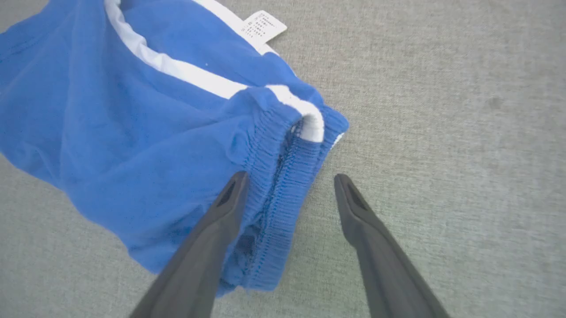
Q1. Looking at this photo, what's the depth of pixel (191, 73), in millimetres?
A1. 142 mm

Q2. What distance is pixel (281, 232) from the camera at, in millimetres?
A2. 108 mm

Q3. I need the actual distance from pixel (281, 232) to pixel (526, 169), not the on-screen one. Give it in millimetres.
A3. 130 mm

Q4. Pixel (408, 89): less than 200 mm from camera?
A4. Yes

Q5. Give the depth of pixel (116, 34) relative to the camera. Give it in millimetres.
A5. 149 mm

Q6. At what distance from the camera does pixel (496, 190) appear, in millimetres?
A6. 108 mm

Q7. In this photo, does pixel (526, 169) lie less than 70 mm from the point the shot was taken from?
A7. No

